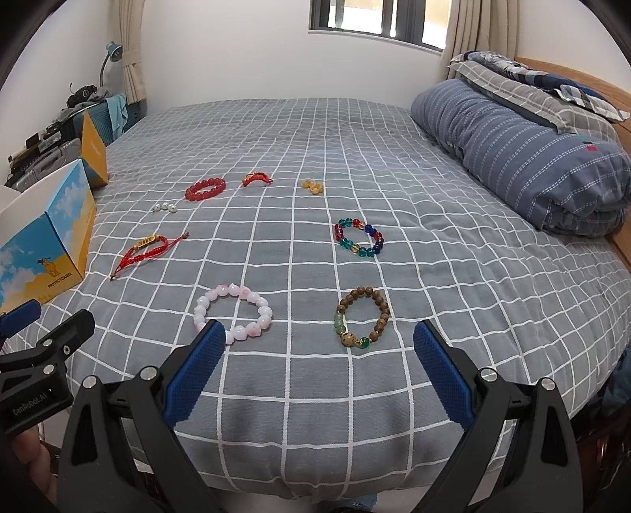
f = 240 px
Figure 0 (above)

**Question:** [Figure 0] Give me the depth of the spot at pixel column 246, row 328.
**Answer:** Maybe 19.0 centimeters.

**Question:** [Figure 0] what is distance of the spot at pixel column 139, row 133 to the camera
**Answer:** It's 82.7 centimeters away.

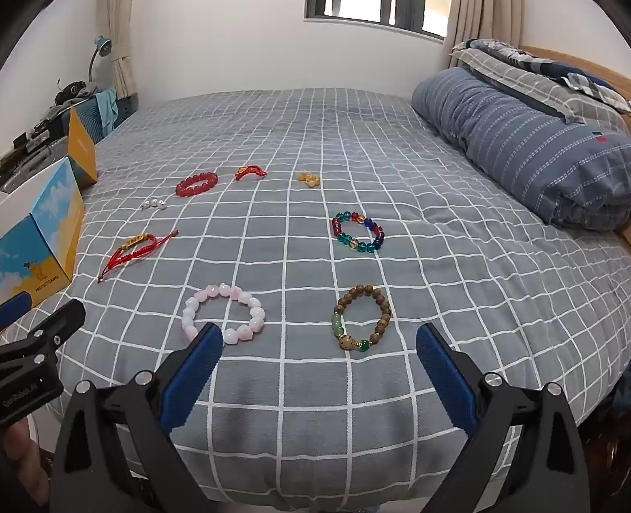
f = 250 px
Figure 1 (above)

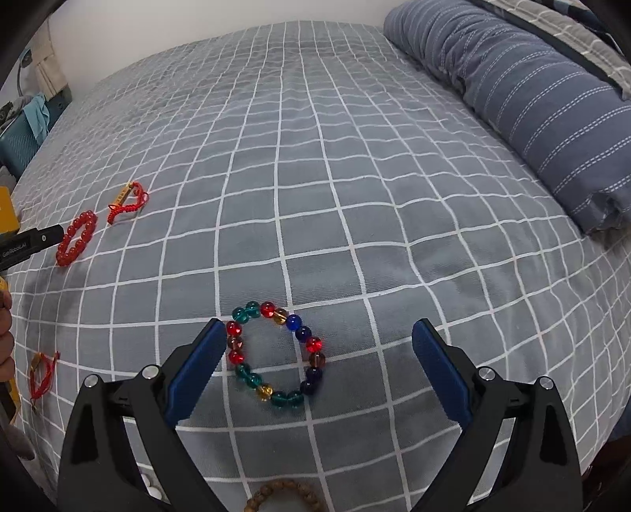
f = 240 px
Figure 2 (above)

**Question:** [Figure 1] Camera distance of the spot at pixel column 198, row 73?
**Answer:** Estimated at 93.2 centimeters.

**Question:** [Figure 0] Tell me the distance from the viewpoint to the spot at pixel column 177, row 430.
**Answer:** It's about 12.3 centimeters away.

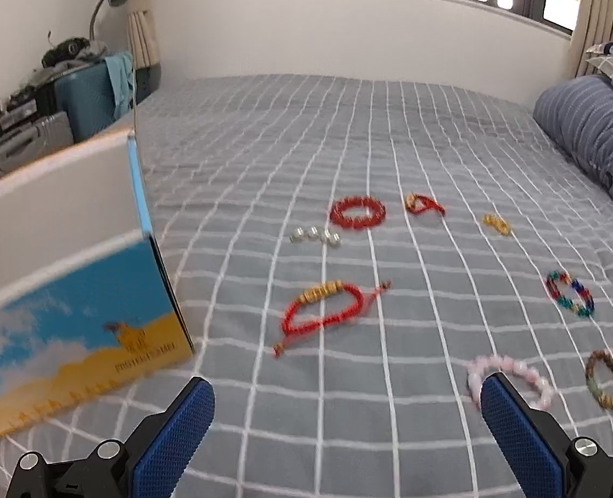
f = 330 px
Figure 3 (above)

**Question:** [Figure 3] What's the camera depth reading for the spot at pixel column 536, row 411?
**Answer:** It's roughly 6.8 centimeters from the lens.

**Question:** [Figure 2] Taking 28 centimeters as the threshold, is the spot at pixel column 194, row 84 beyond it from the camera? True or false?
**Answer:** True.

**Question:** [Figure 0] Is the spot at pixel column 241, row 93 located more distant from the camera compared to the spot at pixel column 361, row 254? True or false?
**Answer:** True.

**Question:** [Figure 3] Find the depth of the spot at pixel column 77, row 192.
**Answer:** It's about 32.9 centimeters away.

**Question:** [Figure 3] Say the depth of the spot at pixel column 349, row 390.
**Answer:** The camera is 21.7 centimeters from the spot at pixel column 349, row 390.

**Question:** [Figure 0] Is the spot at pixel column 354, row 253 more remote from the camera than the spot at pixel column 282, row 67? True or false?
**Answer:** False.

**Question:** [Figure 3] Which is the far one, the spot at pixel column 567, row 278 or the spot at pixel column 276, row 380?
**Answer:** the spot at pixel column 567, row 278

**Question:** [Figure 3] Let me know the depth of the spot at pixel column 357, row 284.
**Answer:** The depth is 30.6 centimeters.

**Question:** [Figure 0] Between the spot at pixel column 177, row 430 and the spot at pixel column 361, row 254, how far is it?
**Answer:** My estimate is 26.1 centimeters.

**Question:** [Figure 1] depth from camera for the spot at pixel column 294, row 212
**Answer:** Maybe 31.9 centimeters.

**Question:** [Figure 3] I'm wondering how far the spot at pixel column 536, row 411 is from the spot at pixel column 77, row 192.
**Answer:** Best guess: 44.7 centimeters.

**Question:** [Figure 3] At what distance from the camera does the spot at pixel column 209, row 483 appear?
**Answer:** Estimated at 16.5 centimeters.

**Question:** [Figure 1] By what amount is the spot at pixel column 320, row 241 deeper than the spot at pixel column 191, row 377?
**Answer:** Close to 20.4 centimeters.

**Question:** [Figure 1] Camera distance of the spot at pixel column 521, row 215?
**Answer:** About 33.5 centimeters.

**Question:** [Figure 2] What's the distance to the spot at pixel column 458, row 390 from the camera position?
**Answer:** 6.4 centimeters, roughly.

